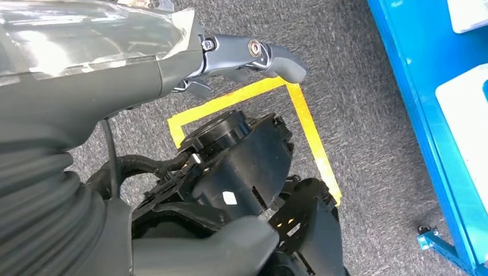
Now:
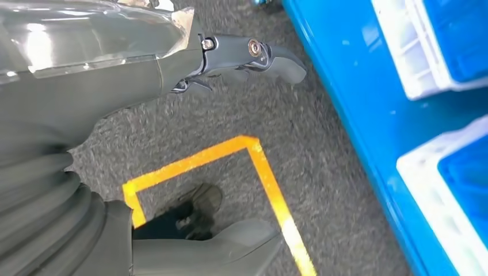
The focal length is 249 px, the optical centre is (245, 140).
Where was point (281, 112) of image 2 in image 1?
[319, 51]
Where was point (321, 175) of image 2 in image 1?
[351, 111]
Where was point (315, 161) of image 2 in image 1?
[347, 98]
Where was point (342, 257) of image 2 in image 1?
[364, 181]
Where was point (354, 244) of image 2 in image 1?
[375, 170]
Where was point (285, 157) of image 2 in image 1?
[320, 94]
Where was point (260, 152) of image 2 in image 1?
[297, 89]
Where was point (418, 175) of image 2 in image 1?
[457, 100]
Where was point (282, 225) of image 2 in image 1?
[315, 155]
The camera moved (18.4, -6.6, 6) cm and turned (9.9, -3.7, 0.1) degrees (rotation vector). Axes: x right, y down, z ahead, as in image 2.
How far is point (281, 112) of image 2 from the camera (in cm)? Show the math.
In image 1: (319, 51)
Lens distortion: small
Corrected for the turn = (319, 51) rotated by (-9.9, 3.7, -0.1) degrees = (333, 96)
Shift in x = 333 − 281 = 52 px
Pixels from centre = 333 − 245 = 88 px
Depth = (focal length × move right − pixels from centre × move ahead) ÷ shift = (249 × 18.4 − 88 × 6) ÷ 52 = (4581.6 − 528) ÷ 52 = 4053.6 ÷ 52 = 78.0 cm
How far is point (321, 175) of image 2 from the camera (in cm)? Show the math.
In image 1: (351, 111)
Lens distortion: small
Corrected for the turn = (351, 111) rotated by (-9.9, 3.7, -0.1) degrees = (370, 154)
Shift in x = 370 − 321 = 49 px
Pixels from centre = 370 − 245 = 125 px
Depth = (focal length × move right − pixels from centre × move ahead) ÷ shift = (249 × 18.4 − 125 × 6) ÷ 49 = (4581.6 − 750) ÷ 49 = 3831.6 ÷ 49 = 78.2 cm
